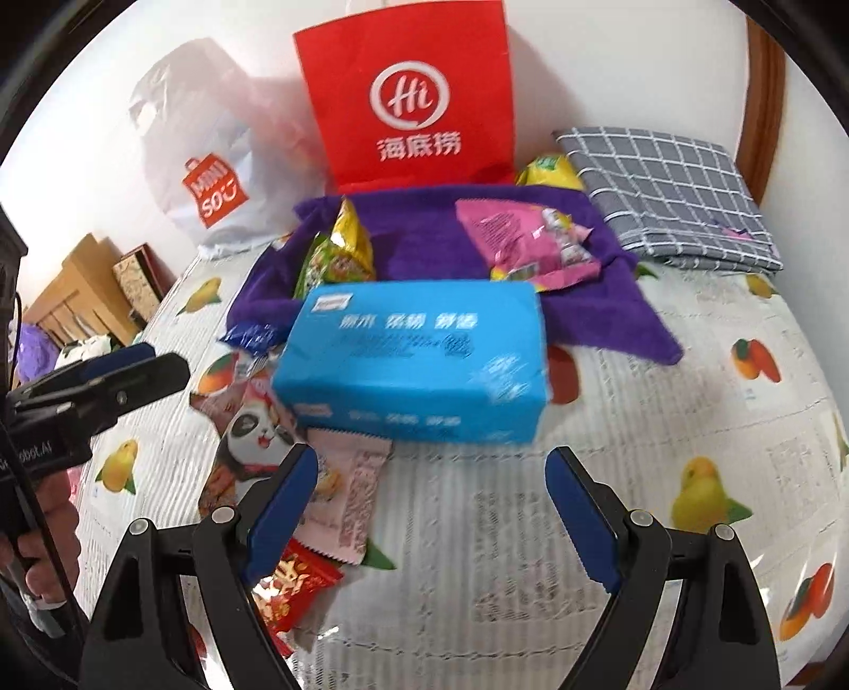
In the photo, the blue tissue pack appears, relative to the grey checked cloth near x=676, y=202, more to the left.
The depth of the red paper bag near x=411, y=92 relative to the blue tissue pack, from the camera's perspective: farther.
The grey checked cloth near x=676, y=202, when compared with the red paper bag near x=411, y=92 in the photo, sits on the right.
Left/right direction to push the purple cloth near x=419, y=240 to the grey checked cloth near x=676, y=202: right.
